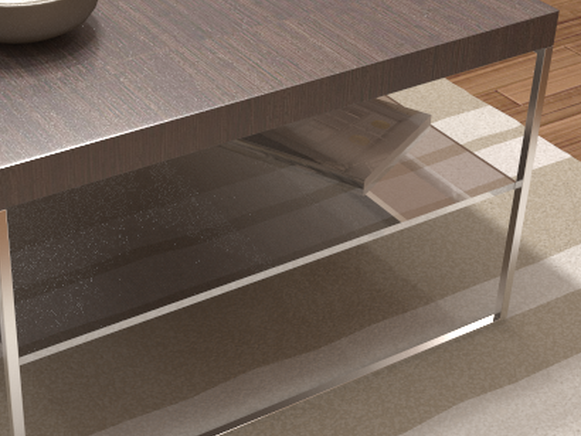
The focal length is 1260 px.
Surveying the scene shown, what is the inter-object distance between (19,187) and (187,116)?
0.73 ft

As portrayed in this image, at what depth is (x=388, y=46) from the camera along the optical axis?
167 cm

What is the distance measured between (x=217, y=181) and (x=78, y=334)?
16.1 inches

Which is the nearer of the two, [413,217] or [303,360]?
[413,217]

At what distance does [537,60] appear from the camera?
6.01 feet

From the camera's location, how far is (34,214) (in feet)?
5.96

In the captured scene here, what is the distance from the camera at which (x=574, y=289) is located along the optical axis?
7.13ft

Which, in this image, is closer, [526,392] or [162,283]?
[162,283]

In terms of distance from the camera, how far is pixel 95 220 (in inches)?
71.3

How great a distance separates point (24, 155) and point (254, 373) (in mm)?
675

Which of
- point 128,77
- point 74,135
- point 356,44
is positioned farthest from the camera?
point 356,44

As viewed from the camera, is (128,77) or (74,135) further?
(128,77)

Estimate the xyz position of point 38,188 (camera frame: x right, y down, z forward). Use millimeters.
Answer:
(-288, -33, 1421)

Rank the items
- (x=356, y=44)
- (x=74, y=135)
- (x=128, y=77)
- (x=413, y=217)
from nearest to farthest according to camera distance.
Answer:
(x=74, y=135) → (x=128, y=77) → (x=356, y=44) → (x=413, y=217)

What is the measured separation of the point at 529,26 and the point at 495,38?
6 centimetres

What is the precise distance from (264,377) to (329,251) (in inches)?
10.6

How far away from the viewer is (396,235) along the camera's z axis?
228 cm

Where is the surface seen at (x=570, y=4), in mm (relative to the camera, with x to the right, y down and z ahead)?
(690, -530, 3170)

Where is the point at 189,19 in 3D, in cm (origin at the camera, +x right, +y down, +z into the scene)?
(-14, -27, 172)

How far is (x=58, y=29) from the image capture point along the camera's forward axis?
5.21 ft

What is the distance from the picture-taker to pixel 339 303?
6.94 feet

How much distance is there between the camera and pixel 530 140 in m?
1.90

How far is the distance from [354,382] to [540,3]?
63 cm
